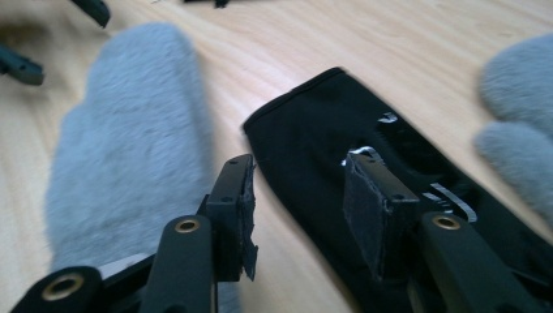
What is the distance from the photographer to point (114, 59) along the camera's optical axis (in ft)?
0.642

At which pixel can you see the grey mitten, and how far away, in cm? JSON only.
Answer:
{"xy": [123, 150], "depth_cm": 15.0}

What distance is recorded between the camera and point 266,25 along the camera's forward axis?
0.255 meters

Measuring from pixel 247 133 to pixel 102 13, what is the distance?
7.47 inches

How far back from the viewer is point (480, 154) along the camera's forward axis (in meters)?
0.175

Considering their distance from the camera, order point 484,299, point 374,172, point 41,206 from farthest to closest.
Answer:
point 41,206 > point 374,172 > point 484,299

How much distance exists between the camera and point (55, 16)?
28.2cm

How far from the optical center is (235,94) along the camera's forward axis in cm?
21.2

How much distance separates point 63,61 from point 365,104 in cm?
25.4

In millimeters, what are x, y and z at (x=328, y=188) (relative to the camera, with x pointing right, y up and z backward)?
(28, -17, -153)

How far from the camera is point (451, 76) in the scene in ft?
0.689

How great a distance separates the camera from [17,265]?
153mm

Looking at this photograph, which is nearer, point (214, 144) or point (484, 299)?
point (484, 299)

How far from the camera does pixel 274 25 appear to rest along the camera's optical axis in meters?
0.254

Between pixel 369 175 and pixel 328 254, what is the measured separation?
0.075m

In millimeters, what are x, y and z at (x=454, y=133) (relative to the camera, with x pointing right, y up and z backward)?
(116, 15, -183)

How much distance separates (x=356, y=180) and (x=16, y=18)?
1.222 feet

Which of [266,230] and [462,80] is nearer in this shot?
[266,230]
